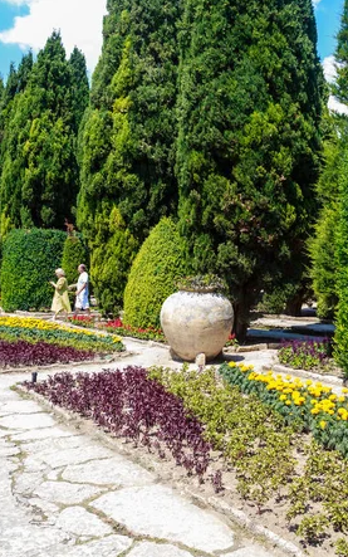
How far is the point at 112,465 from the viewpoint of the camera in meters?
3.94

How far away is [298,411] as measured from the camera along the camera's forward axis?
453 cm

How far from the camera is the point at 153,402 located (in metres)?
5.13

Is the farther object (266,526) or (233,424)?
(233,424)

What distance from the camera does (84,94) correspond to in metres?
23.5

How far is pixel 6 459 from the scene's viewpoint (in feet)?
13.4

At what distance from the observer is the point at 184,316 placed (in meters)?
8.23

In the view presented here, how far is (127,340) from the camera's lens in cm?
1110

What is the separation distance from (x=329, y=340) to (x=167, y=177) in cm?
577

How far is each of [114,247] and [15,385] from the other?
24.2 ft

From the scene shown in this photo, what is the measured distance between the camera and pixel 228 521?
9.99 ft

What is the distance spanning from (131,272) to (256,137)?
4479 millimetres

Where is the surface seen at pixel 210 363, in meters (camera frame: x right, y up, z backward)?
(0.59, -1.36, -8.61)

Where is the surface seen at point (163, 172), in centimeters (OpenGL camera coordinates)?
(-25, 260, -1298)

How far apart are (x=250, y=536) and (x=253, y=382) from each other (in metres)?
2.93

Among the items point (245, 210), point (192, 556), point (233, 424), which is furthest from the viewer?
point (245, 210)

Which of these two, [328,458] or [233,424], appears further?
[233,424]

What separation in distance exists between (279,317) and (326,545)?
15931 millimetres

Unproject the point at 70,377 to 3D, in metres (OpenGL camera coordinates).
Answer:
(-1.20, -1.16, -6.41)

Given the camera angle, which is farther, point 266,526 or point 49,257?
point 49,257

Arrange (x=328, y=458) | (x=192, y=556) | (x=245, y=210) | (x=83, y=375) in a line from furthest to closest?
(x=245, y=210) > (x=83, y=375) > (x=328, y=458) > (x=192, y=556)

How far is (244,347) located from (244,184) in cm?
303

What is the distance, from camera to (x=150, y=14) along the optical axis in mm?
13215
